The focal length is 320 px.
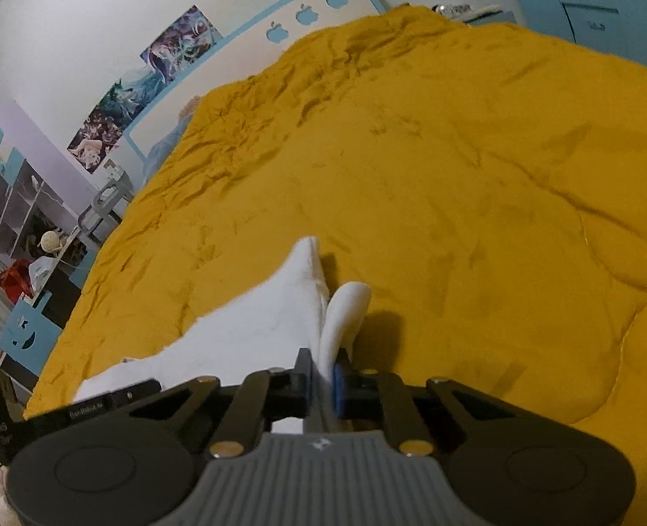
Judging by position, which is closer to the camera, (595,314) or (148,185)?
(595,314)

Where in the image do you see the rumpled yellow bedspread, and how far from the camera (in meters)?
(456, 183), 0.210 meters

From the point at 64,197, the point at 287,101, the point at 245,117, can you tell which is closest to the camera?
the point at 287,101

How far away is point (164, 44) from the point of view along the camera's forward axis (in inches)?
50.87

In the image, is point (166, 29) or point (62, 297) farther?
point (62, 297)

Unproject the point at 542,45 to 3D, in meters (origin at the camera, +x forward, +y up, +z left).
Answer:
(0.335, 0.355, -0.347)

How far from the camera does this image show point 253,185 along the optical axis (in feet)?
1.642

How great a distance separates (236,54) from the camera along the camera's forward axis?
4.428 ft

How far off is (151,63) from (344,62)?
4.035 feet

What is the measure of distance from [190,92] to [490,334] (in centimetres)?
181.6

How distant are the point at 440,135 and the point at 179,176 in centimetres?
103.5

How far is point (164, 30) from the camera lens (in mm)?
1241

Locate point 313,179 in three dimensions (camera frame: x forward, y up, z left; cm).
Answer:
(36.7, 9.7, 1.2)

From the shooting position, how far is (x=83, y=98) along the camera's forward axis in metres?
1.389

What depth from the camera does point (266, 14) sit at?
122.7cm

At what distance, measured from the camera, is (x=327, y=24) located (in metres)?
1.247

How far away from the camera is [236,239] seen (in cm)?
38.4

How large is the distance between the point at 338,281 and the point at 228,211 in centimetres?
32.6
